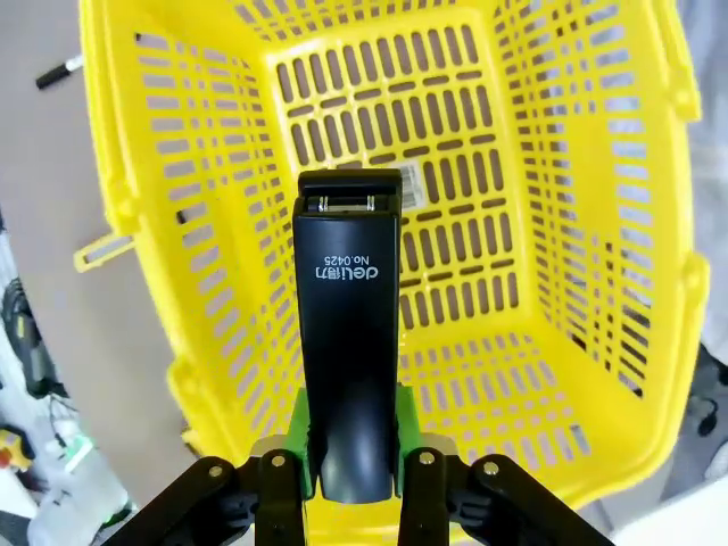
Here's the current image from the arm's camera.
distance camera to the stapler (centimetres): 11
